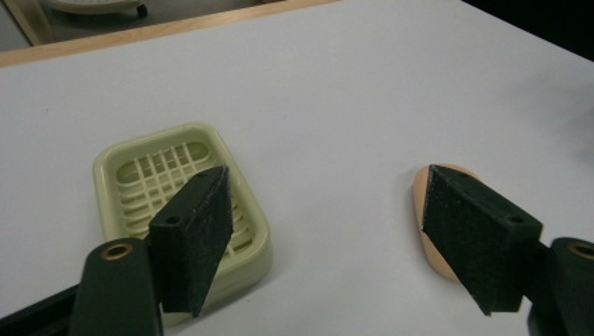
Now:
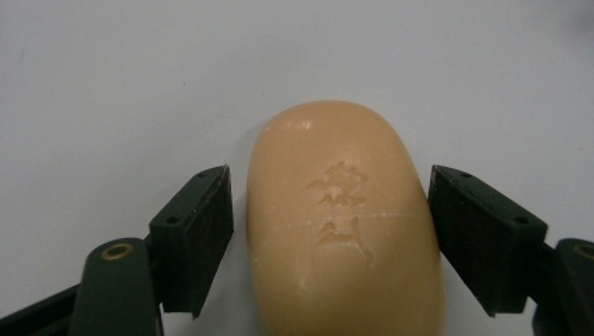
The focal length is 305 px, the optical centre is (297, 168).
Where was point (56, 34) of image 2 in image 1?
[298, 108]
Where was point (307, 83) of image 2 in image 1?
[429, 156]
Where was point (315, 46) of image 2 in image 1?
[432, 139]
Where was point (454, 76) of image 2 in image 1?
[508, 167]
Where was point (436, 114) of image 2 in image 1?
[498, 183]
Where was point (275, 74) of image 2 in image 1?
[412, 148]
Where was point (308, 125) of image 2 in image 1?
hidden
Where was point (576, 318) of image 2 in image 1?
on the gripper
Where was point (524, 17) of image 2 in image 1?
[547, 146]
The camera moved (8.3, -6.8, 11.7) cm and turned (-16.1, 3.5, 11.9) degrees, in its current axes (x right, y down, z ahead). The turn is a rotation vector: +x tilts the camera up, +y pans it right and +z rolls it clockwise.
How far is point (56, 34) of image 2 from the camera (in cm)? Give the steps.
Same point in image 1: (298, 108)
Lens distortion: small
Corrected for the turn = (298, 108) rotated by (16.1, -3.5, -11.9) degrees = (255, 15)
Shift in x = 255 - 56 = 199 px
Pixels from centre = 255 - 297 = -42 px
Depth = (focal length × move right - pixels from centre × move ahead) / shift = (305 × 8.3 - (-42) × 11.7) / 199 = (2531.5 - (-491.4)) / 199 = 3022.9 / 199 = 15.2 cm
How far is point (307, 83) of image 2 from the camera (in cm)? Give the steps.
Same point in image 1: (429, 156)
Lens distortion: small
Corrected for the turn = (429, 156) rotated by (16.1, -3.5, -11.9) degrees = (401, 42)
Shift in x = 401 - 307 = 94 px
Pixels from centre = 401 - 297 = 104 px
Depth = (focal length × move right - pixels from centre × move ahead) / shift = (305 × 8.3 - 104 × 11.7) / 94 = (2531.5 - 1216.8) / 94 = 1314.7 / 94 = 14.0 cm
